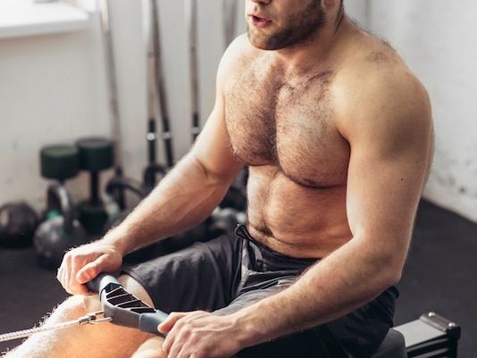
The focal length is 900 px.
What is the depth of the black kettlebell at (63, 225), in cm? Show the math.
Endpoints: (55, 182), (55, 268)
Actual size ≈ 31.1 cm
Apparent size = 268 - 182 = 86 px
Depth = focal length × actual size / apparent size = 900 × 31.1 / 86 = 325.5 cm
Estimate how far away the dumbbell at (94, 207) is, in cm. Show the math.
Endpoints: (94, 136), (94, 235)
Actual size ≈ 38.8 cm
Apparent size = 235 - 136 = 99 px
Depth = focal length × actual size / apparent size = 900 × 38.8 / 99 = 352.7 cm
